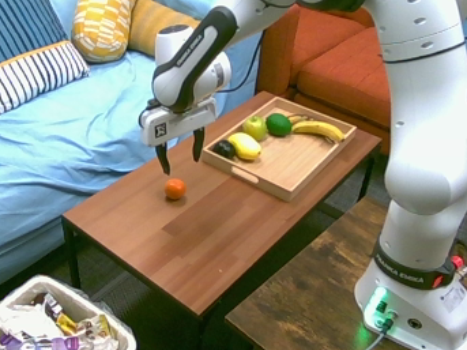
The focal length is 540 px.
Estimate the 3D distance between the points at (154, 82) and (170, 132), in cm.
19.8
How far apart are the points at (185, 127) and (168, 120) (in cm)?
5.5
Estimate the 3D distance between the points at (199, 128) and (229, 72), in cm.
21.6
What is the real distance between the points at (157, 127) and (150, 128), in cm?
2.0
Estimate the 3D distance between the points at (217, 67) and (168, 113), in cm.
17.9
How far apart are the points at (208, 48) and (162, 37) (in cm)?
19.7
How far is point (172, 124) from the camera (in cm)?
122.1
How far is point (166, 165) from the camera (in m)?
1.272
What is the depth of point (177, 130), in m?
1.237
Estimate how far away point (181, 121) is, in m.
1.234
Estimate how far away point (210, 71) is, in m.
1.066
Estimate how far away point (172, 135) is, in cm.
123.4
